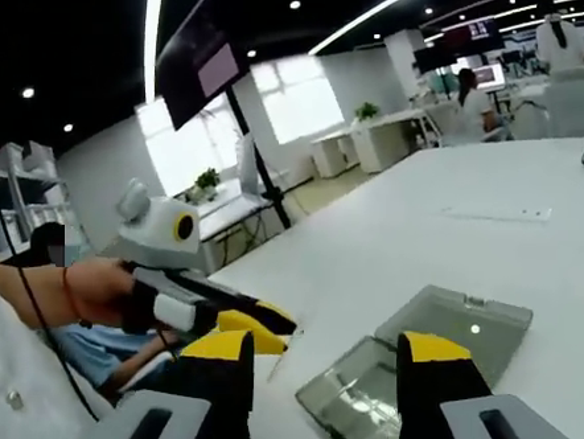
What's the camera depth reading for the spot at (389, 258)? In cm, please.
Its depth is about 52 cm.
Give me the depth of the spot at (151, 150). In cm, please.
Close to 450 cm.
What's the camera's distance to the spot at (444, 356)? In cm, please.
Maybe 8 cm.
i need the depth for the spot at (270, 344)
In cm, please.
I'd estimate 18 cm.
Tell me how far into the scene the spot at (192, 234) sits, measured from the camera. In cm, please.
26 cm.
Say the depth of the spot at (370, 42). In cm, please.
Roughly 543 cm.
